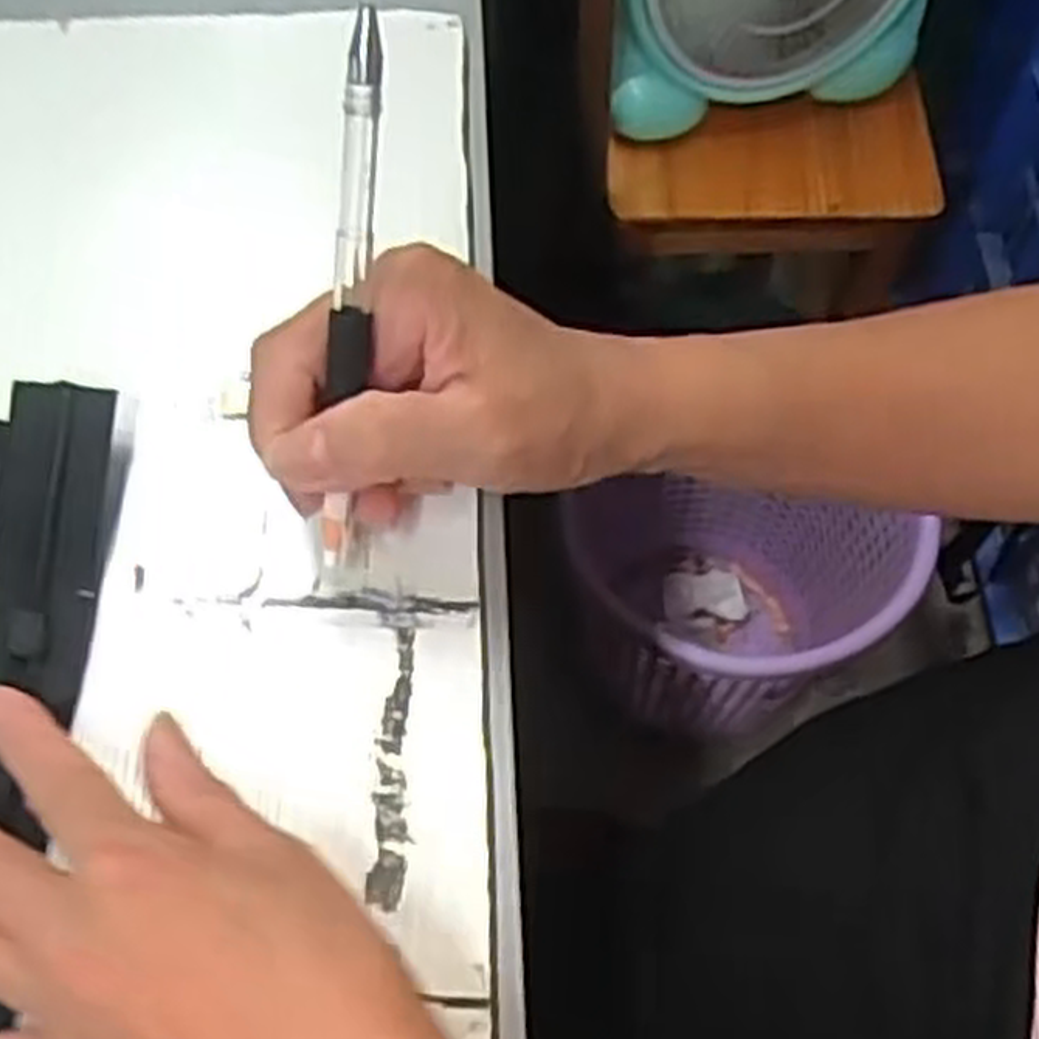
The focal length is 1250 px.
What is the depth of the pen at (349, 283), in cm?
32.4
